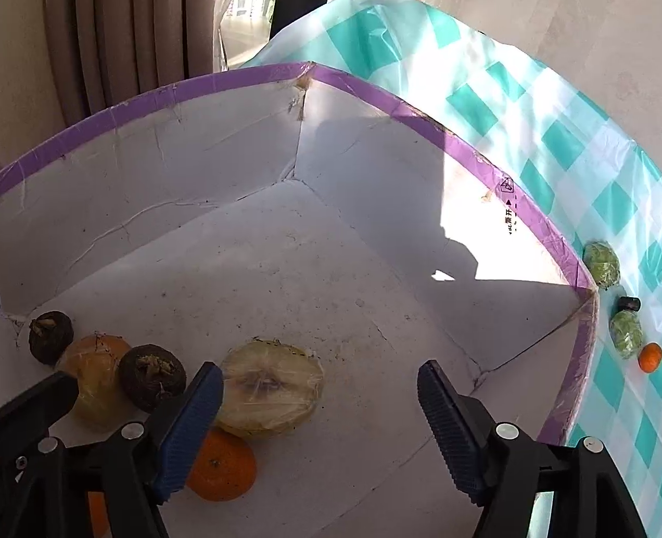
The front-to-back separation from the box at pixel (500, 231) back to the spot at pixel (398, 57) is 0.065 metres.
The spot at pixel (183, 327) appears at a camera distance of 0.198 metres.
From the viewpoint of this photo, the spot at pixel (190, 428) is 0.080 metres away.
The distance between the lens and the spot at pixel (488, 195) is 0.169 metres.
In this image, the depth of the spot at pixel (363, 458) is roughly 0.169 metres.
